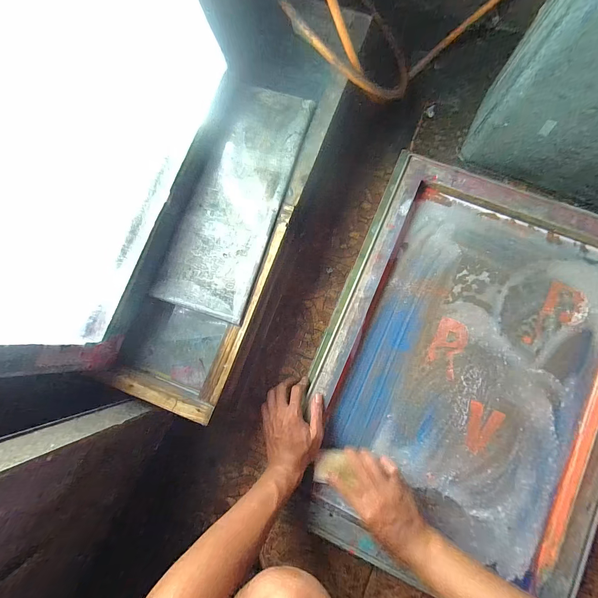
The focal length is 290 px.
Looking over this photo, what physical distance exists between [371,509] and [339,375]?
192 mm

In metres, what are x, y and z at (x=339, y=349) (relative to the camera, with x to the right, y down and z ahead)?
(0.072, 0.088, 0.509)

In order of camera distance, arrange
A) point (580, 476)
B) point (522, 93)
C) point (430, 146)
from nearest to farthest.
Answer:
1. point (522, 93)
2. point (580, 476)
3. point (430, 146)

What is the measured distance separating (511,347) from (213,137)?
614 mm

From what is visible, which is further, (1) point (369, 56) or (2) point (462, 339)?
(1) point (369, 56)

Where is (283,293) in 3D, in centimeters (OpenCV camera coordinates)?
(-3.1, -1.0, 57.7)

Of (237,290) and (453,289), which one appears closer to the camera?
(237,290)

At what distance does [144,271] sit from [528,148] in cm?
62.7

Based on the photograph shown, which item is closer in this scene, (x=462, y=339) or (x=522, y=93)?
(x=522, y=93)

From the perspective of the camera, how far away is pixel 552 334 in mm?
506

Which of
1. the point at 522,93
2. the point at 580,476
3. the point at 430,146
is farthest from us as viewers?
the point at 430,146

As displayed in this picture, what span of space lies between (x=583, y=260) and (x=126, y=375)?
0.79 meters

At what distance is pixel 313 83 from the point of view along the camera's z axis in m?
0.51

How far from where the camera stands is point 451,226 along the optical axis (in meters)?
0.54

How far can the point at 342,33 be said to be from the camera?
0.45m

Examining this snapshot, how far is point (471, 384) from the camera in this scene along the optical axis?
504 millimetres

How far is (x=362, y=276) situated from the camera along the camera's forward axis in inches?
20.63

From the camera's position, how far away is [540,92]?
387 mm

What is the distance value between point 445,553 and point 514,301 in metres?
0.41

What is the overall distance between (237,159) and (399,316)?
388mm

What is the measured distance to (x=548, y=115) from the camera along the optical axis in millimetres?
406

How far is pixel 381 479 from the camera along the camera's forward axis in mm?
432

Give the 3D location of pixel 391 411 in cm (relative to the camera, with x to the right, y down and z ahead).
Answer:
(16.4, 19.9, 51.2)
